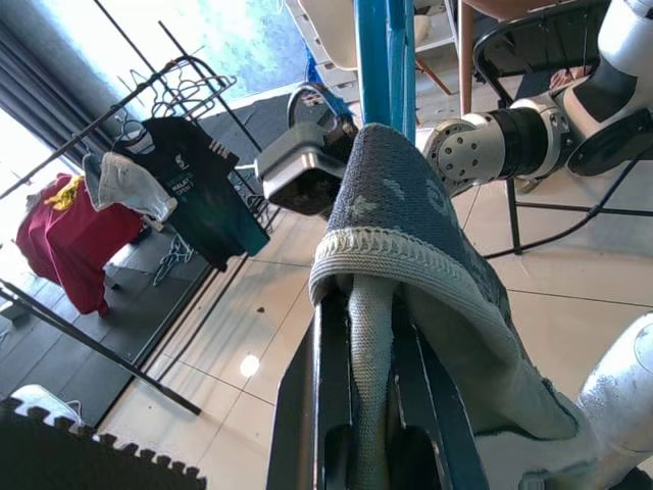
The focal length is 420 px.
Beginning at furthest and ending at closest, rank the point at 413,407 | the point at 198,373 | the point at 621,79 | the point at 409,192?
the point at 198,373 → the point at 621,79 → the point at 409,192 → the point at 413,407

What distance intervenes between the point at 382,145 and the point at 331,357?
0.056 meters

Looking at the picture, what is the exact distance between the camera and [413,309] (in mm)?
87

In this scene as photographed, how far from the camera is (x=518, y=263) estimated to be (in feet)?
3.864

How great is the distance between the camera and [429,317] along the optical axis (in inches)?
3.49

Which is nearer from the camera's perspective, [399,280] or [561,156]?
[399,280]

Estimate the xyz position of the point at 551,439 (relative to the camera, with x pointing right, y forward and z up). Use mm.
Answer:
(66, 123, -58)

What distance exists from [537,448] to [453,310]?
68 millimetres

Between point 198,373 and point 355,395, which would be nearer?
point 355,395

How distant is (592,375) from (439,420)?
44.2 cm

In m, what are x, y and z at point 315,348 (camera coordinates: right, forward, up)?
(-0.002, 0.074, -0.018)

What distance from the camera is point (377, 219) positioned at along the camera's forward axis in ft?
0.267

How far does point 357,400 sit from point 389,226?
0.032 meters

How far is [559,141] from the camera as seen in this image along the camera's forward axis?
36.6cm

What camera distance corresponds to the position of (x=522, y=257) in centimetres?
118.5

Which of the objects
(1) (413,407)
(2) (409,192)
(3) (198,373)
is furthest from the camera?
(3) (198,373)

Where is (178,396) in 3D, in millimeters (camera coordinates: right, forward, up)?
(-502, 1374, -504)

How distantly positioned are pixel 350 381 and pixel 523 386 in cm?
6.7

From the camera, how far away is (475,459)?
6.2 cm

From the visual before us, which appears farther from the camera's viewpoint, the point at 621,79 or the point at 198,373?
the point at 198,373

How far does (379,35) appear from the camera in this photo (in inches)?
5.72

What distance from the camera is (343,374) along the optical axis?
6.9 cm

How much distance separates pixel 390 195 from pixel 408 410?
0.143 feet
